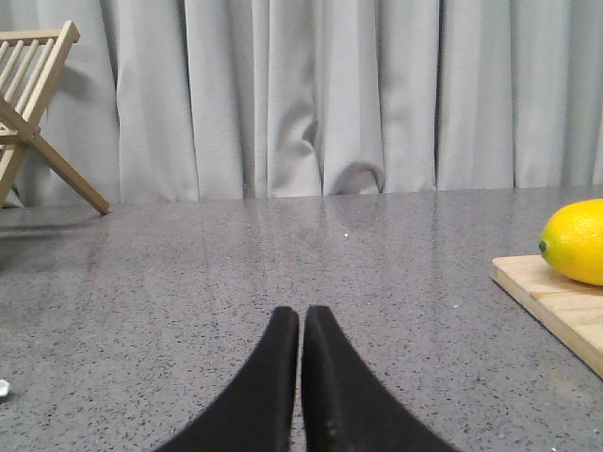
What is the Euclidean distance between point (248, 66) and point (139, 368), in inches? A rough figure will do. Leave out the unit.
20
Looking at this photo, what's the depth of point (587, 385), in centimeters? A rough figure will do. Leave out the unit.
26
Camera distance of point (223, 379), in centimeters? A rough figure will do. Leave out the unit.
28
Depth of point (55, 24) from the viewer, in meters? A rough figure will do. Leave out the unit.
0.69
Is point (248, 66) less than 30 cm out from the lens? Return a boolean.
False
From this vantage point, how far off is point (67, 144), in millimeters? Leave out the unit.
731
